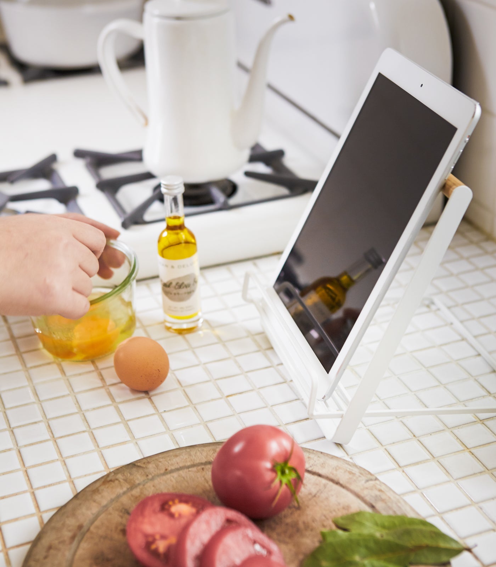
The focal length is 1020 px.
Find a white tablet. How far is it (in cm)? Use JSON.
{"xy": [370, 210], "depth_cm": 75.5}
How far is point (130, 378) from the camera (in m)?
0.784
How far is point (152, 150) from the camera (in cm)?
98.8
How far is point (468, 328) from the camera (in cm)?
86.7
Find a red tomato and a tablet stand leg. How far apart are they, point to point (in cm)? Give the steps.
Red tomato: pixel (258, 470), depth ≈ 65.2 cm
Tablet stand leg: pixel (405, 312), depth ≈ 71.0 cm
Offset in the image plane ≈ 14.3 cm
Depth offset = 71.0 − 65.2 = 5.8 cm
Total distance = √(offset in the image plane² + depth offset²) = √(14.3² + 5.8²) = 15.4 cm
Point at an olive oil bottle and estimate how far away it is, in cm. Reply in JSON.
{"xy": [178, 263], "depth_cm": 83.0}
